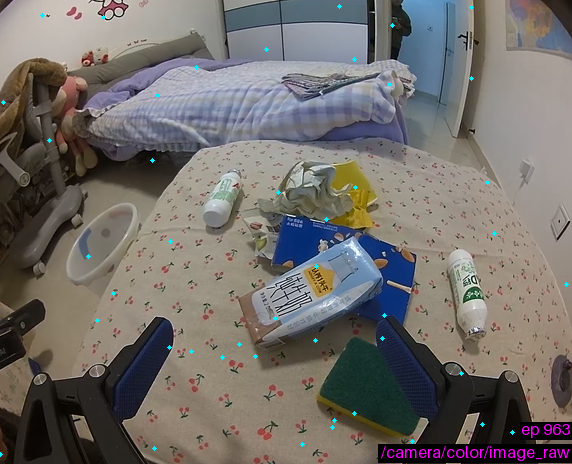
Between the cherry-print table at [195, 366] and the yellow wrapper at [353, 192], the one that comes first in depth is the cherry-print table.
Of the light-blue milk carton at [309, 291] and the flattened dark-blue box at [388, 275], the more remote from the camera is the flattened dark-blue box.
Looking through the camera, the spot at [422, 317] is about 22.2 centimetres away.
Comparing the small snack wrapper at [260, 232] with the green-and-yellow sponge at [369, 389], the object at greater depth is the small snack wrapper.
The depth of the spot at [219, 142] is 66.1 centimetres.
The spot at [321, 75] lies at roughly 52.3 centimetres from the camera.
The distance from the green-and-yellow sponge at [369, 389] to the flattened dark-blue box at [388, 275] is 11.9 centimetres.
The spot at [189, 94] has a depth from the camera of 69.1 centimetres.
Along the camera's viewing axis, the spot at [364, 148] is 49.2 centimetres out.
